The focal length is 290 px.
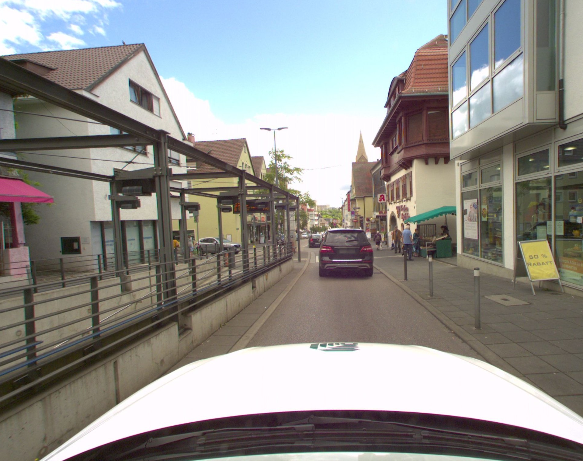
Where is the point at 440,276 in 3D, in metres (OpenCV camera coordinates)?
(4.72, 1.43, 8.69)

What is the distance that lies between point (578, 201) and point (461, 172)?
17.5ft

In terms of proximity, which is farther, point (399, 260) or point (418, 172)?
point (418, 172)

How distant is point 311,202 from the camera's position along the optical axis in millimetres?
18440

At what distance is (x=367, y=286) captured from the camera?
318 inches

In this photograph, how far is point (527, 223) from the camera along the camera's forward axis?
1208 inches

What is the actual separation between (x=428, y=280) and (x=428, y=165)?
10294mm

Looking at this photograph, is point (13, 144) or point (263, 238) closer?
point (13, 144)

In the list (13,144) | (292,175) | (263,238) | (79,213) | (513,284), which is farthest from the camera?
(263,238)

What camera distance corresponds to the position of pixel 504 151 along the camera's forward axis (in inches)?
291

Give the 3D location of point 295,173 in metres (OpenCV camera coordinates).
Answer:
(0.46, -4.01, 21.13)

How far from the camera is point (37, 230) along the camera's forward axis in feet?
53.6

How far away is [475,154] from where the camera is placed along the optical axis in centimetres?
892

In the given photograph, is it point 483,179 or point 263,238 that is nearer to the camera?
point 483,179

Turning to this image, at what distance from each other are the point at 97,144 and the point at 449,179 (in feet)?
54.9

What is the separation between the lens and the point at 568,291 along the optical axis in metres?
5.39

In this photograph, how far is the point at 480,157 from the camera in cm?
874

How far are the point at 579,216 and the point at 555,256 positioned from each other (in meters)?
1.16

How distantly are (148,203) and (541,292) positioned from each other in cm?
2005

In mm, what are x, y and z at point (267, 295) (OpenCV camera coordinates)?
(-511, 1554, 7328)

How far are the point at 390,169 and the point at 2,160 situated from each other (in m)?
22.0

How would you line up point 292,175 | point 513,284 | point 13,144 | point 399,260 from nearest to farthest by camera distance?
point 13,144
point 513,284
point 399,260
point 292,175

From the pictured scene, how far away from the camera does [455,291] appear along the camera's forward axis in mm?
6570
